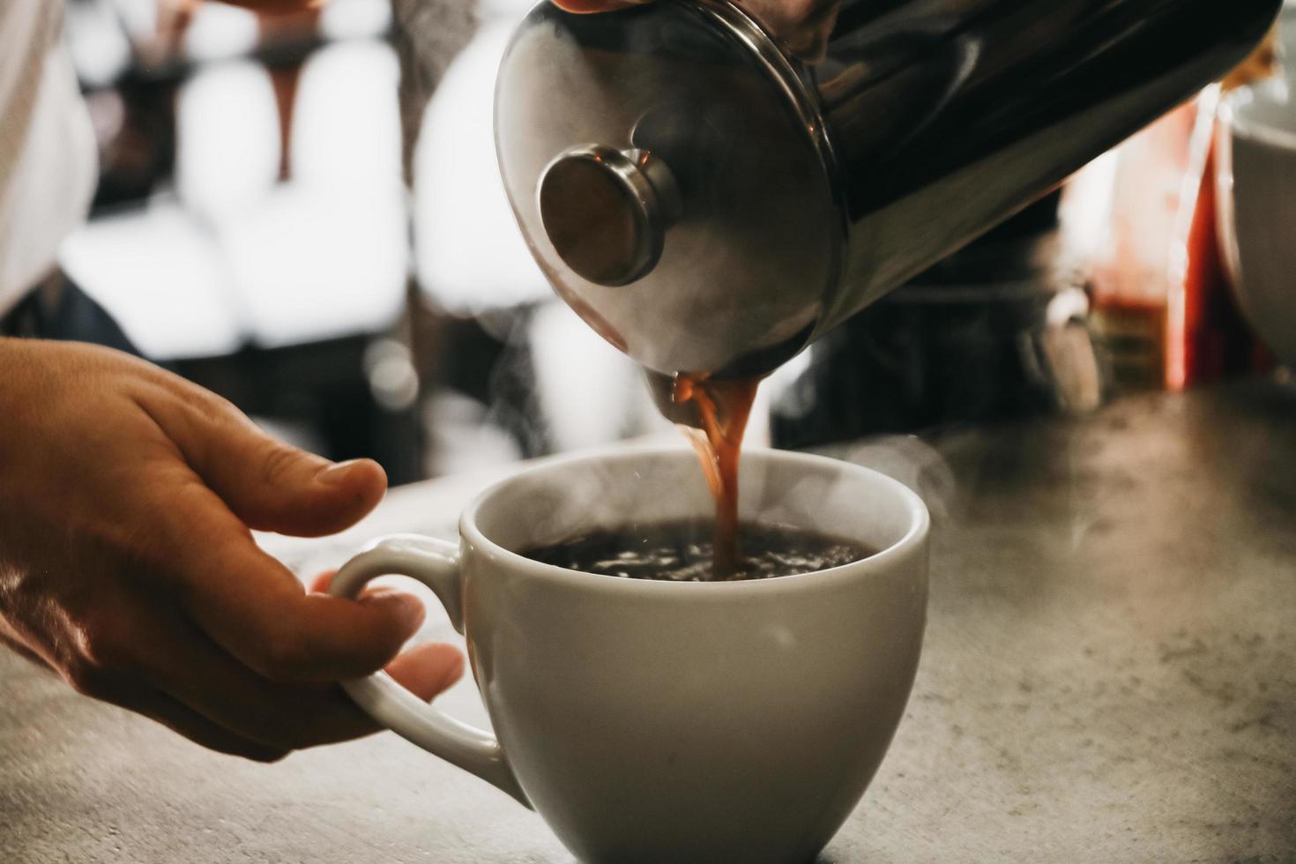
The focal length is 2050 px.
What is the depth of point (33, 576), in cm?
47.5
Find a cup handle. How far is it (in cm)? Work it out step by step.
Position in the image: (402, 700)
Opposite edges: (381, 539), (524, 806)
Span in the image = sqrt((524 - 381)^2 + (806 - 539)^2) = 303 px
True span: about 6.7 cm
Depth = focal length * true span / span in the image = 2050 * 6.7 / 303 = 45.3 cm
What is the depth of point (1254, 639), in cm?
54.2
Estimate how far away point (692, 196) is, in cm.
39.9
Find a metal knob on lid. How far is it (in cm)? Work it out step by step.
Position in the image: (608, 212)
Opposite edges: (572, 151), (645, 273)
Span in the image = sqrt((645 - 572)^2 + (273 - 151)^2) = 142 px
True span: about 2.8 cm
Depth = focal length * true span / span in the image = 2050 * 2.8 / 142 = 40.4 cm
